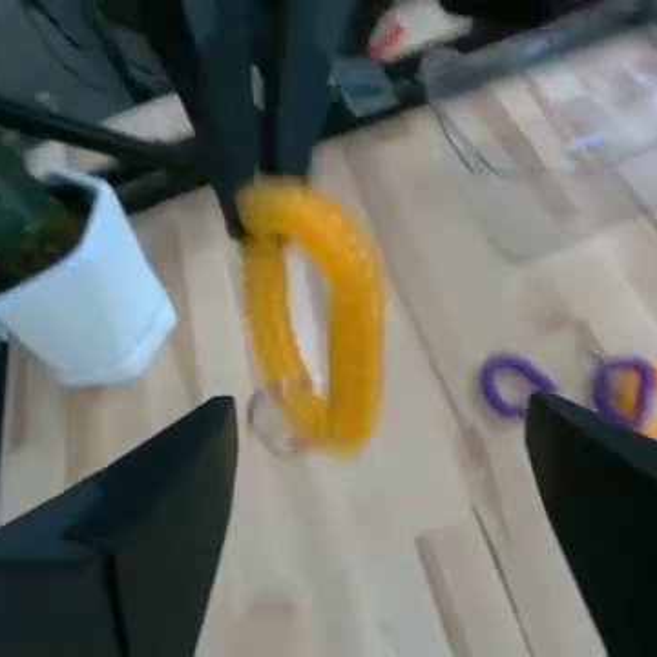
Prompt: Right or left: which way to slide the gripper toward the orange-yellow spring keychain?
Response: left

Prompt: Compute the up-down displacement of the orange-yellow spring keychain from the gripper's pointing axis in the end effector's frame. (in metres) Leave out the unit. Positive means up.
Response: 0.036

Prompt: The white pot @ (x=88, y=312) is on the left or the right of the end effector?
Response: left

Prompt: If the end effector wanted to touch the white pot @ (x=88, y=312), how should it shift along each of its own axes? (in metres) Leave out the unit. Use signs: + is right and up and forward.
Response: (-0.201, -0.094, 0.330)

